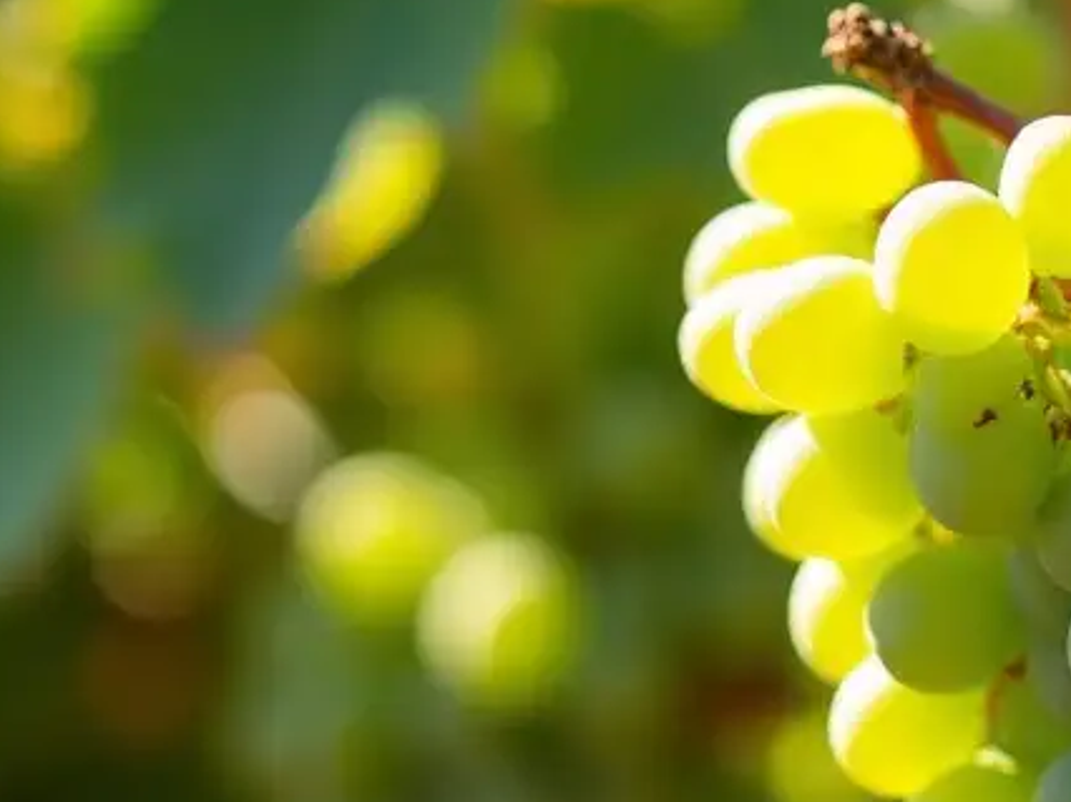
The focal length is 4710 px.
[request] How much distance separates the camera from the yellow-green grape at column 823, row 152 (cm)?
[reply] 45.9 cm.
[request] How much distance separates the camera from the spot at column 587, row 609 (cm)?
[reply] 86.3 cm.
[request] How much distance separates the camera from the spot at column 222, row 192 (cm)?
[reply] 77.3 cm.
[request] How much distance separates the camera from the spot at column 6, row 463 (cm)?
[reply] 84.2 cm.
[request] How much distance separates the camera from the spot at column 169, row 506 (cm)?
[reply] 106.3 cm.
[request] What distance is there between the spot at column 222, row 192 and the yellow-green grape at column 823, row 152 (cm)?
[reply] 33.3 cm.
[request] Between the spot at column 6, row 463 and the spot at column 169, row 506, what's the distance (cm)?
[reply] 22.1 cm.
